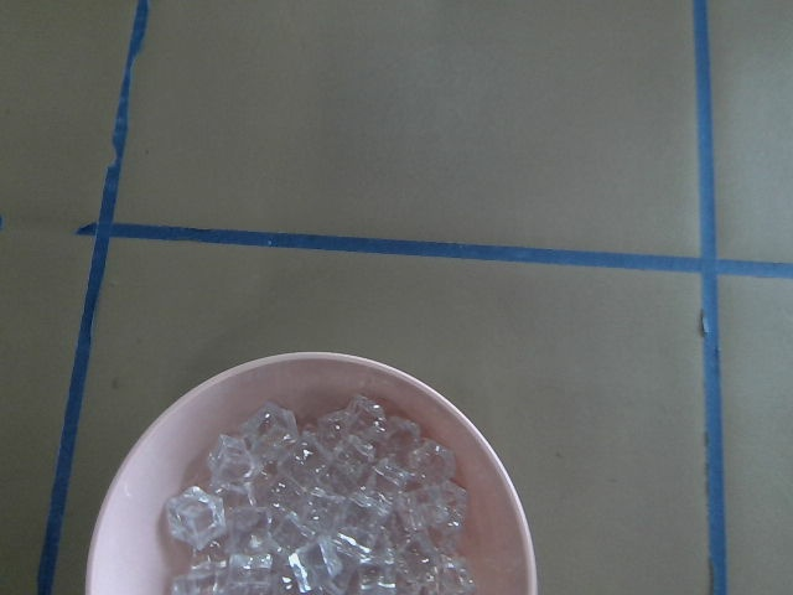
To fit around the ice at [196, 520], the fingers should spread 3.1 centimetres.
